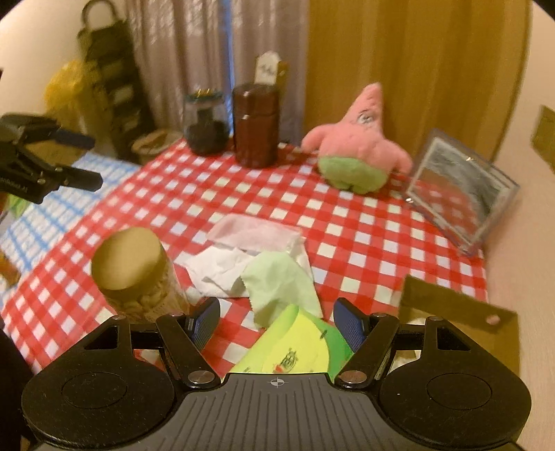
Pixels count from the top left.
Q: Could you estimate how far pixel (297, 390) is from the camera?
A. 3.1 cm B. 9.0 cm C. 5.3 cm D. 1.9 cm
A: C
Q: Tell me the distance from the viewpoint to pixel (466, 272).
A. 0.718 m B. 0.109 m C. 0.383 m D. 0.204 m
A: C
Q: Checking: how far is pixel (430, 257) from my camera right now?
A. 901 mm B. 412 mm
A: B
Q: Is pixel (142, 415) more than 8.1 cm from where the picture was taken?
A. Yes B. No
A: B
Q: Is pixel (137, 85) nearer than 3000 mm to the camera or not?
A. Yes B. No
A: A
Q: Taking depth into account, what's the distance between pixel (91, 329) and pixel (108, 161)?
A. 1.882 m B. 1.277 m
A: B
